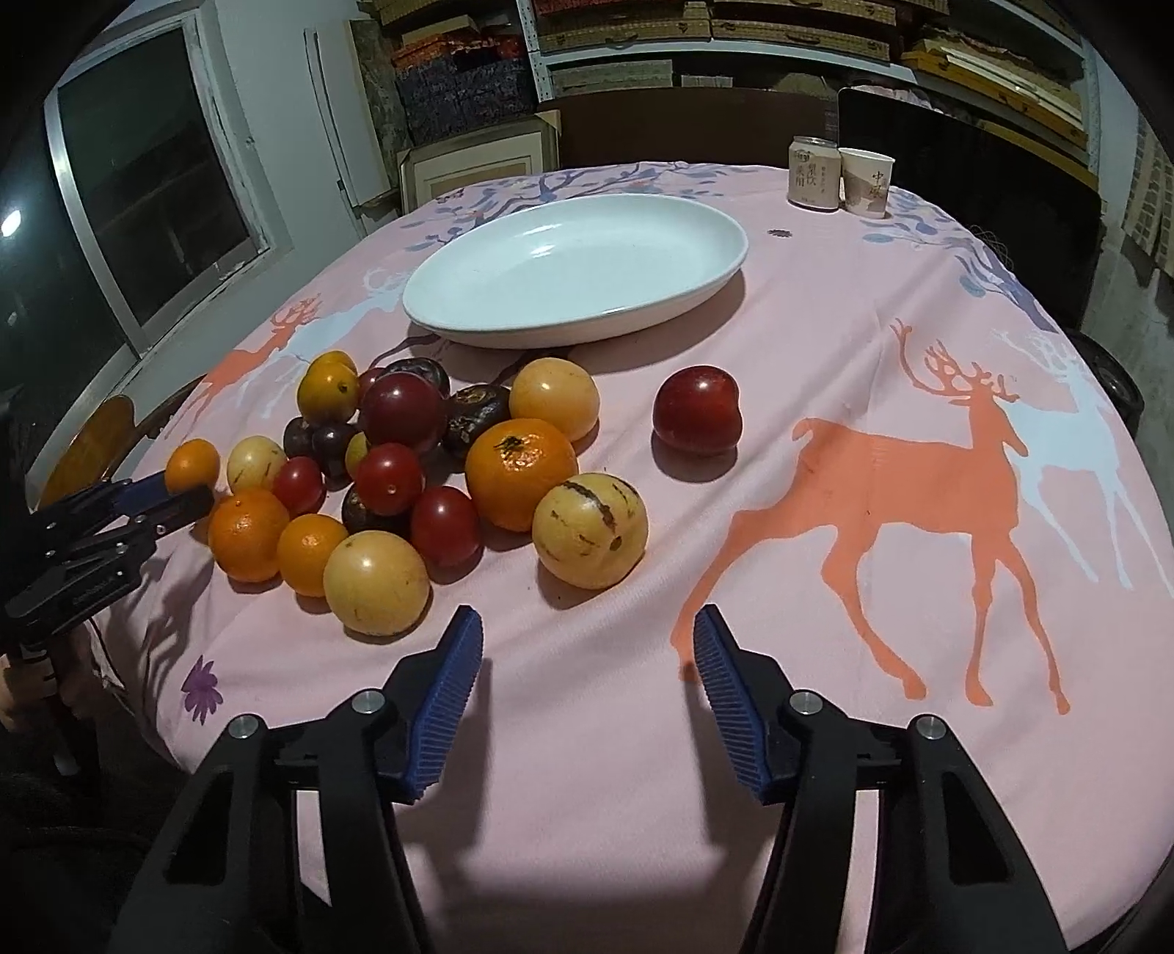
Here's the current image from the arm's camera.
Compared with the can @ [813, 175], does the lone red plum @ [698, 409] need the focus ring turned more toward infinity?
no
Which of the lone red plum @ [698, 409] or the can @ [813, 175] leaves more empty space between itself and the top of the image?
the lone red plum
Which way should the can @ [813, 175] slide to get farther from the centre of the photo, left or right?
right
